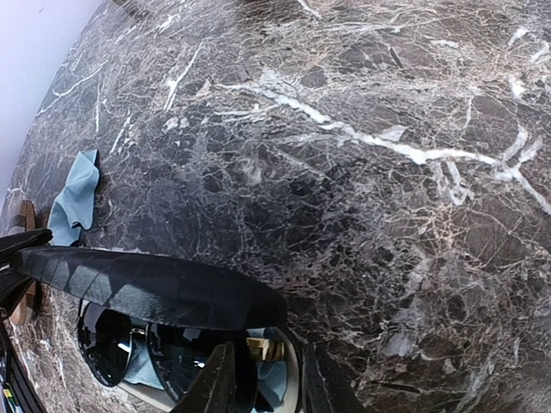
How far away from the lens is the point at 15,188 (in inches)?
15.70

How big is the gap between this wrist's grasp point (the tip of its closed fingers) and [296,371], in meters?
0.015

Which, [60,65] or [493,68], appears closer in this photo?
[493,68]

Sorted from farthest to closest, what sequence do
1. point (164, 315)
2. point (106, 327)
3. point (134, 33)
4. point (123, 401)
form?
point (134, 33) > point (123, 401) > point (106, 327) > point (164, 315)

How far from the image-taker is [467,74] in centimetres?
11.8

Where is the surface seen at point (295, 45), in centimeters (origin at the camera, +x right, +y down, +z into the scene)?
(1.9, -10.7, 17.3)

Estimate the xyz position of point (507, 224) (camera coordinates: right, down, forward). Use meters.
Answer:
(0.101, 0.007, 0.096)

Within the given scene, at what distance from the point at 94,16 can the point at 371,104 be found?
656mm

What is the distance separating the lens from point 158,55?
253 millimetres

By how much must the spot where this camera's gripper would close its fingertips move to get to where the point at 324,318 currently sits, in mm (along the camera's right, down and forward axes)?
(25, -3, 29)

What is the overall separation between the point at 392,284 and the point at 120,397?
197mm

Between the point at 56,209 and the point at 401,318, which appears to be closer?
the point at 401,318

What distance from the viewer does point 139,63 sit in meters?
0.268

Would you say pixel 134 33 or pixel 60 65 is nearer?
pixel 134 33

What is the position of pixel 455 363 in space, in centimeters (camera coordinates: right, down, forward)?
(7.7, 6.4, 9.2)

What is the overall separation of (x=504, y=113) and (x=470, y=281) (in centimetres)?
8.2

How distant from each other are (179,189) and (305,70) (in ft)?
0.355

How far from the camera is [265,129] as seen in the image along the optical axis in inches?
6.50

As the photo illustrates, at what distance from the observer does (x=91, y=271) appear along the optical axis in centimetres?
7.4

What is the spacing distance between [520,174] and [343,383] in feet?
0.376

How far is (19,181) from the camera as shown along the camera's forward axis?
0.396 metres

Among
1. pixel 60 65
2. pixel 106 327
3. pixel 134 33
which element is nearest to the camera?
pixel 106 327

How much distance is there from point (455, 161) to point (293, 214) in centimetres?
8.2

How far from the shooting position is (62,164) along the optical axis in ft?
0.975

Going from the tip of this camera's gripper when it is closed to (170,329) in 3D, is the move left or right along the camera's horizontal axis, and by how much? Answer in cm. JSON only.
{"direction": "left", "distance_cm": 4.4}

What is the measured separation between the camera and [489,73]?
4.41 inches

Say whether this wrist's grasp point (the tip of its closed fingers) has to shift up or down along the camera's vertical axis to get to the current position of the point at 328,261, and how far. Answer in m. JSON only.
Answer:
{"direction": "up", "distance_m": 0.028}
